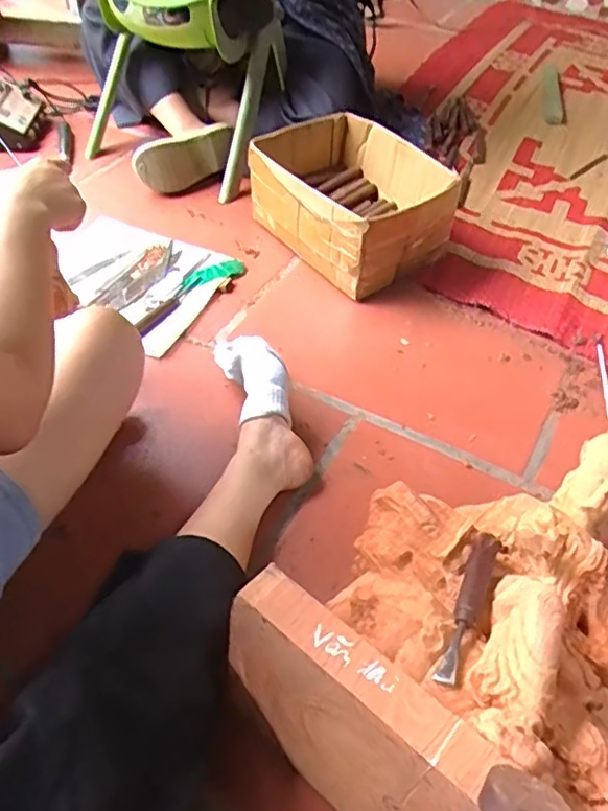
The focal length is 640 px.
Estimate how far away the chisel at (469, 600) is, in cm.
57.4
